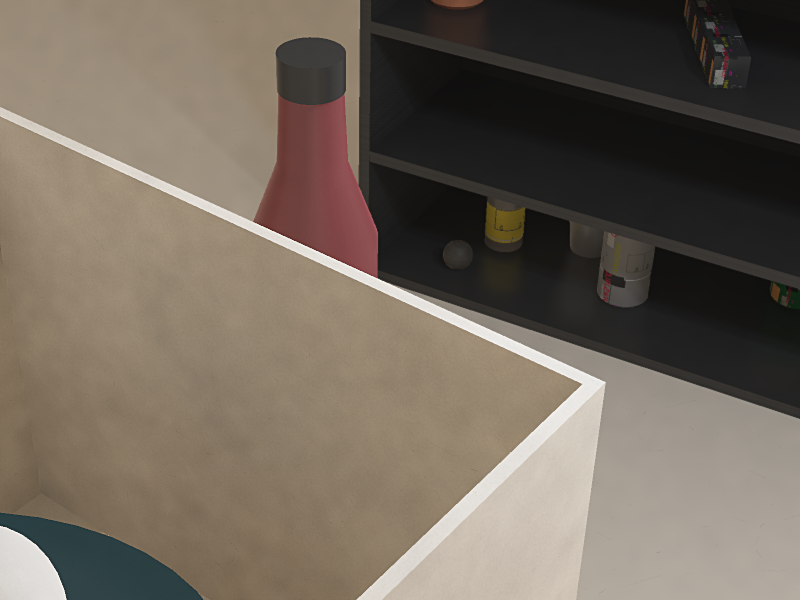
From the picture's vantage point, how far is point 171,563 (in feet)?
2.216

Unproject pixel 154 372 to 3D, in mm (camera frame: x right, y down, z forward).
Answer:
(-103, 30, 608)

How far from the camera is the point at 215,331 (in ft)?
1.861

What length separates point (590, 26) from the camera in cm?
173.2

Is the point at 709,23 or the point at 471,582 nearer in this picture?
the point at 471,582

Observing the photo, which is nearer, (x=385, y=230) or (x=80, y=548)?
(x=80, y=548)

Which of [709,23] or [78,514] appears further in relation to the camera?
[709,23]

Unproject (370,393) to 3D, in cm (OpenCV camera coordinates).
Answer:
(-1.1, 3.4, 52.6)

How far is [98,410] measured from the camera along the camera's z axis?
2.136 feet

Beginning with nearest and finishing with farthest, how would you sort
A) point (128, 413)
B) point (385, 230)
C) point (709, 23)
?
point (128, 413) → point (709, 23) → point (385, 230)

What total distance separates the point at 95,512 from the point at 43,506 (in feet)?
0.113

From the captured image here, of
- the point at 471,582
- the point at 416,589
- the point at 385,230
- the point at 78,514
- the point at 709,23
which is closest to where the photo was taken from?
the point at 416,589

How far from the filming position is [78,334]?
0.631 meters

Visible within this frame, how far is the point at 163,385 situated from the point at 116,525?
115 mm

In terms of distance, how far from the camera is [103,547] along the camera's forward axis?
58.3 centimetres

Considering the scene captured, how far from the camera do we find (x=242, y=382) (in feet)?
1.877

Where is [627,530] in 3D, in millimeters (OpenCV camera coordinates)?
(246, 249, 1569)

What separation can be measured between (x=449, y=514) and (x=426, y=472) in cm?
11.8

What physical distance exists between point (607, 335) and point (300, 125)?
1247 mm

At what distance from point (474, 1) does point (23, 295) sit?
1.197 metres

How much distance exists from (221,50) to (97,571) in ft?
6.530

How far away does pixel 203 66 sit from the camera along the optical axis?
2433mm

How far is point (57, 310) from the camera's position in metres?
0.633
